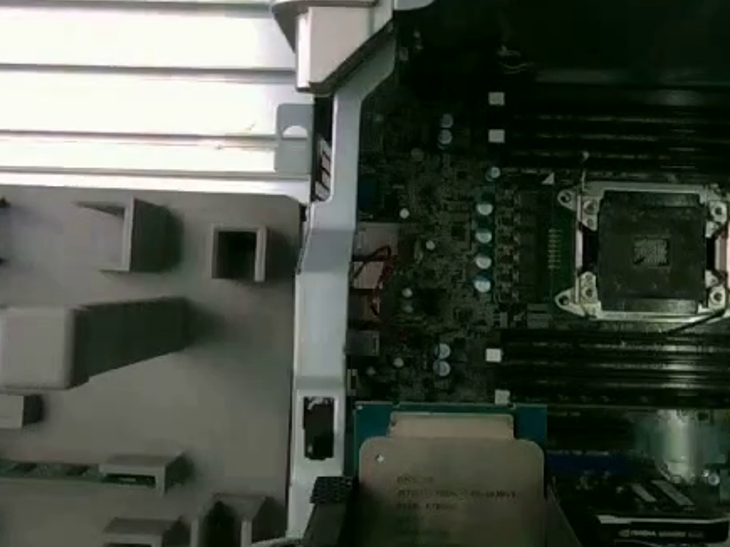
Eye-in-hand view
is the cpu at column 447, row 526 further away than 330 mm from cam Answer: Nope.
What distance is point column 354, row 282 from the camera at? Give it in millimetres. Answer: 336
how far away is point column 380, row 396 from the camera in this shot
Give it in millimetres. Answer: 361
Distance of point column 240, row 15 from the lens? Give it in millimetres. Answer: 392
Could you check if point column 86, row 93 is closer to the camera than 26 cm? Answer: Nope.
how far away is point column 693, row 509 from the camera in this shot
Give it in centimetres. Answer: 29.1
